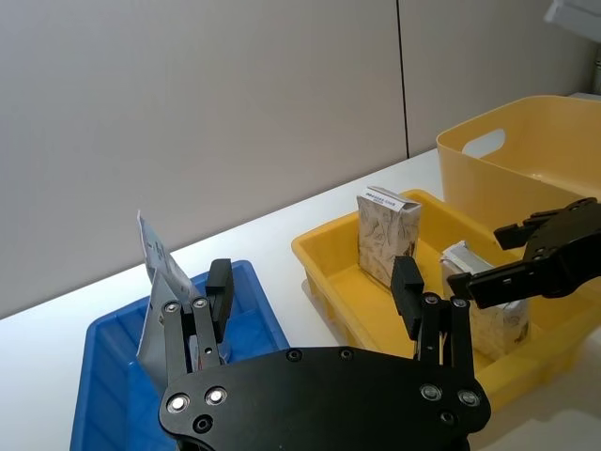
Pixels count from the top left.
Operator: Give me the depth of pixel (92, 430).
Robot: 298 millimeters.
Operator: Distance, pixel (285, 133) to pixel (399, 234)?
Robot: 287 millimeters.
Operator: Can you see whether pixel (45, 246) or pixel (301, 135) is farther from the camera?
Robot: Pixel (301, 135).
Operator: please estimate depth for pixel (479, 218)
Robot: 449 millimeters.
